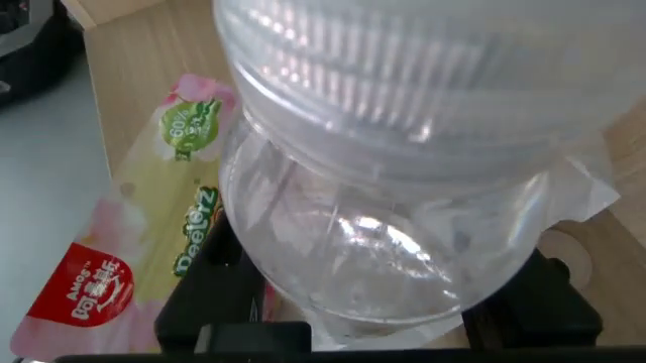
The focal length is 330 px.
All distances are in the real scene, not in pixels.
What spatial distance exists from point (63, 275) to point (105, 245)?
0.024m

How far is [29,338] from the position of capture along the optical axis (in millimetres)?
154

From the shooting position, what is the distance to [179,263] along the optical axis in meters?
0.179

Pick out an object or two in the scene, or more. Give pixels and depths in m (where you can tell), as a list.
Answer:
- clear bottle [405,202]
- snack pack [151,251]: 0.177 m

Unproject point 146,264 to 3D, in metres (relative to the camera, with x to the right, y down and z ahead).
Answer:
(-0.093, 0.045, 0.175)

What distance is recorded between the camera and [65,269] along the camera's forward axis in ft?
0.554

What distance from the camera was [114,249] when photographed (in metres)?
0.175

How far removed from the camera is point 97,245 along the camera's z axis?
0.174 meters

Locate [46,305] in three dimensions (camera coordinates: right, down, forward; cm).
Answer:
(-13.7, 6.2, 16.3)

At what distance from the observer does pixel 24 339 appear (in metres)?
0.153

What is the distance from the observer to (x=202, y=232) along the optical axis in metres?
0.186

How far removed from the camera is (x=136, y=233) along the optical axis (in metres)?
0.178
